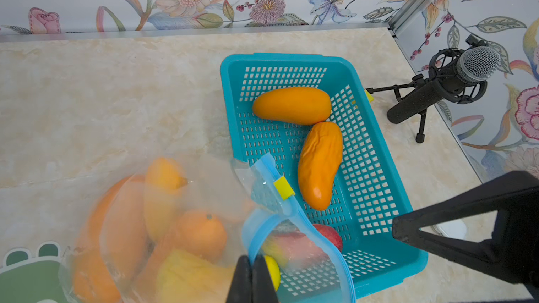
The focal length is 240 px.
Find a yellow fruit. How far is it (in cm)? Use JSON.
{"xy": [299, 105], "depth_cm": 42.5}
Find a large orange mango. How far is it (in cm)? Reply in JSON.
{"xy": [320, 160], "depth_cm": 40.6}
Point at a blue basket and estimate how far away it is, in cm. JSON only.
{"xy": [370, 197], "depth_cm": 40.3}
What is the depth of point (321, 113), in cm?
44.0
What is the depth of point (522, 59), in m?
0.54
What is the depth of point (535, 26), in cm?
51.5
